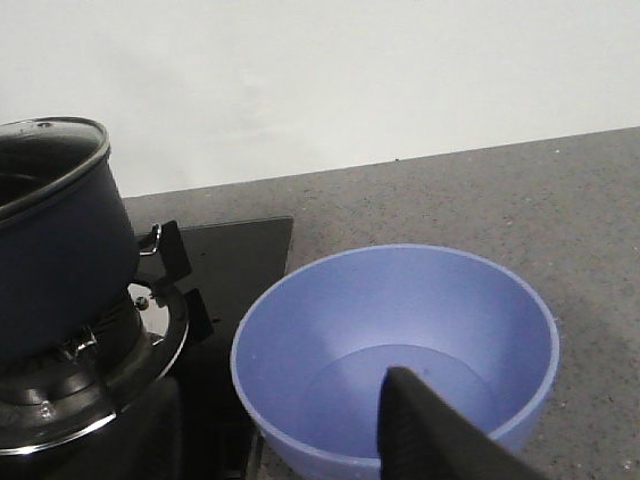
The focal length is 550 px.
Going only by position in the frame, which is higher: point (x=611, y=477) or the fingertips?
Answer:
The fingertips.
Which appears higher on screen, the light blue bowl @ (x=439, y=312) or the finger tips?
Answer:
The light blue bowl @ (x=439, y=312).
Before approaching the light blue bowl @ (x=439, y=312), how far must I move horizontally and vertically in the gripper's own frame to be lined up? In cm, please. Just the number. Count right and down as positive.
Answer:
[9.4, 7.0]
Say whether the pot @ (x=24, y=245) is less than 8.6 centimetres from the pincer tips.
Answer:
Nope.
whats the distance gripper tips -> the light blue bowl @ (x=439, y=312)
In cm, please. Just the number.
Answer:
22.4
